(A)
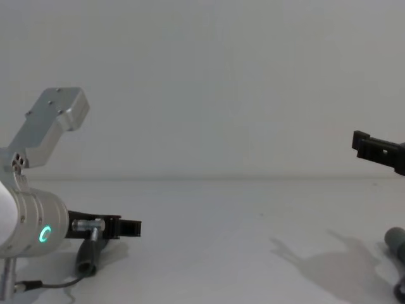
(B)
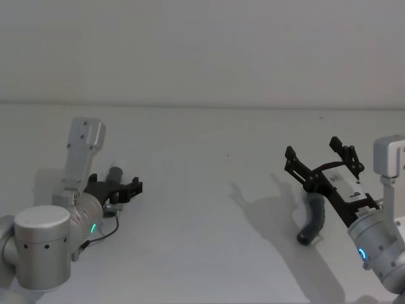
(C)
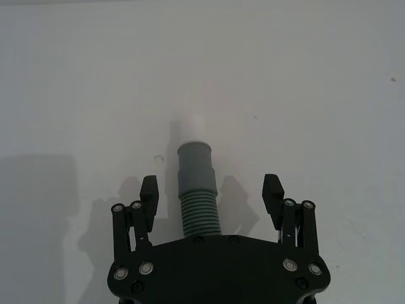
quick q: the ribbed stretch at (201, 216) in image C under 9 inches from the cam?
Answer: yep
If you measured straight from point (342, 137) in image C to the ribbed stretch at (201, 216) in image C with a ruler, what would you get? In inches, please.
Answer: about 6.2 inches
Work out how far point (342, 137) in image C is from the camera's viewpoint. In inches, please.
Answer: about 8.9 inches
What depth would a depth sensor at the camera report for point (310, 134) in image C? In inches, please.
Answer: about 8.8 inches
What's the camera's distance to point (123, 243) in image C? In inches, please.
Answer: about 5.1 inches
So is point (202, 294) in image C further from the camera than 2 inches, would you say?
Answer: yep
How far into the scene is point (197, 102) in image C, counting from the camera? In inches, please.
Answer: about 8.6 inches
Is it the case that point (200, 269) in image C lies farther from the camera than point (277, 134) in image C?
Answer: nope
